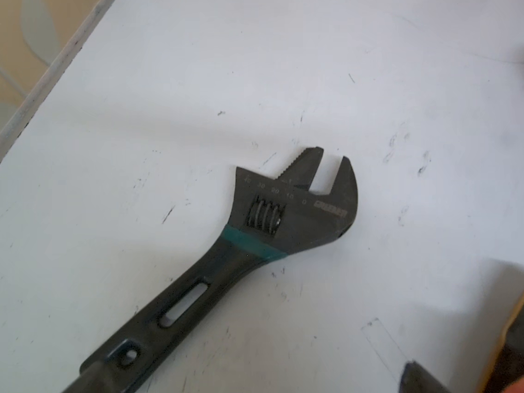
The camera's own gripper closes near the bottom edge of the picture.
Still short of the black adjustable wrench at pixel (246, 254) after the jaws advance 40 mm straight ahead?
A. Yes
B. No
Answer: A.
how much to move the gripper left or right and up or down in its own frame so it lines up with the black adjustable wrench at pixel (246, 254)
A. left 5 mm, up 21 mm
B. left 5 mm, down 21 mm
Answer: B.
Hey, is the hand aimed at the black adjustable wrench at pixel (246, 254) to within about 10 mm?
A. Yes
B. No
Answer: B.
